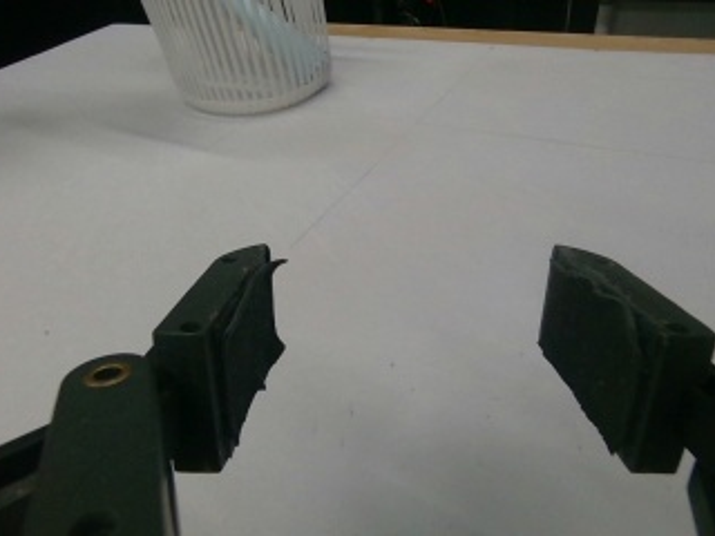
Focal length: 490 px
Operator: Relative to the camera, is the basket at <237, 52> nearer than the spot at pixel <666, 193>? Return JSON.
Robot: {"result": false}
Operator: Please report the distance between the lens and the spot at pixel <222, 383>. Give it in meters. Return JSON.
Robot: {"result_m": 0.073}
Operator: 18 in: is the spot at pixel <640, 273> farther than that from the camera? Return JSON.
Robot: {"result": false}
